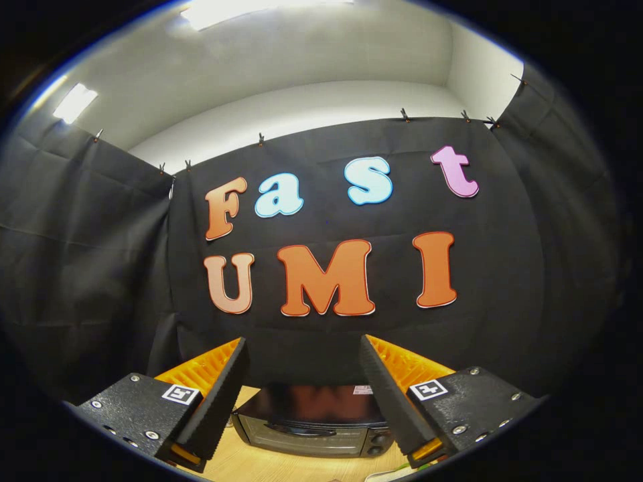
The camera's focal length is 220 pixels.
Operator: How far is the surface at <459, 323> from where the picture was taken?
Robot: About 0.610m
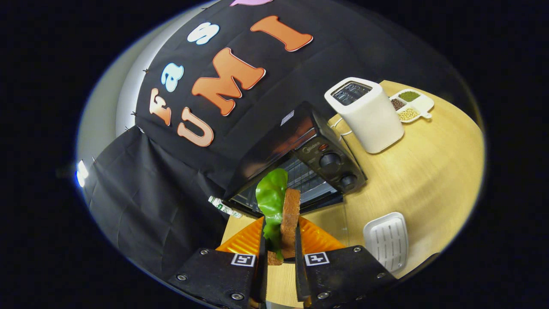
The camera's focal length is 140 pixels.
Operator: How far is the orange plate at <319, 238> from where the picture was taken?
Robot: About 0.092m
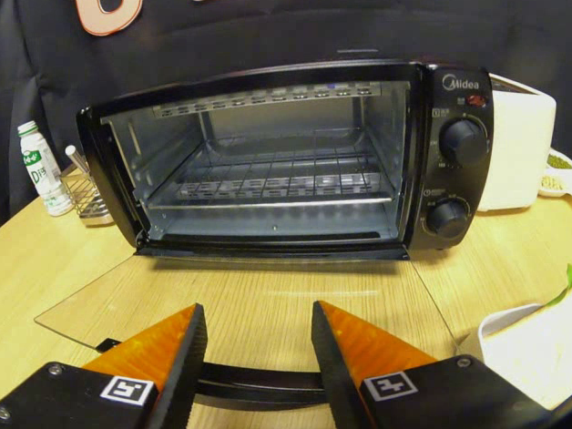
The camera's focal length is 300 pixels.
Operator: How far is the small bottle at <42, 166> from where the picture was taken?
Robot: About 0.354m
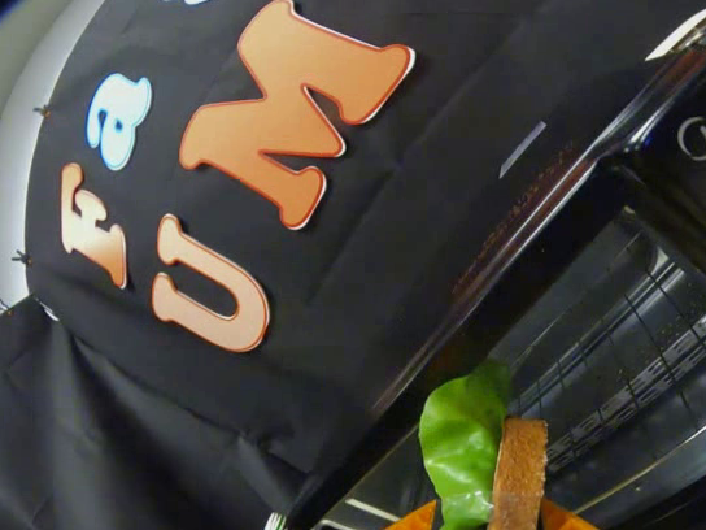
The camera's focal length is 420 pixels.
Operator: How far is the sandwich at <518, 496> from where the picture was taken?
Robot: About 0.091m
